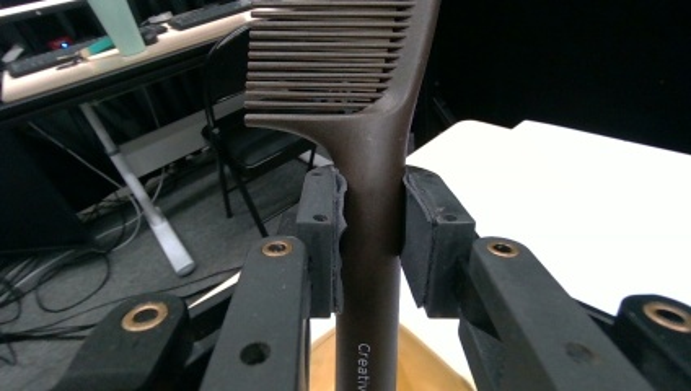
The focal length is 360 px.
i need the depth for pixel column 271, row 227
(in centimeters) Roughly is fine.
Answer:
140 cm or so.
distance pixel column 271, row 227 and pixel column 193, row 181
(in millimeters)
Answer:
I get 667 mm.
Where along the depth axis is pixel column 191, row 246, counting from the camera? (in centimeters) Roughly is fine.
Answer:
141 cm from the camera.
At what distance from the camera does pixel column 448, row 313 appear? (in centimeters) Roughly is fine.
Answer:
Looks like 9 cm.
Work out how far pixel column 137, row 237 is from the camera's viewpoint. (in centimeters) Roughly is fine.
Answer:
151 cm, roughly.
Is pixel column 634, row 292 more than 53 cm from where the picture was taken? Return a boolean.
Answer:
False
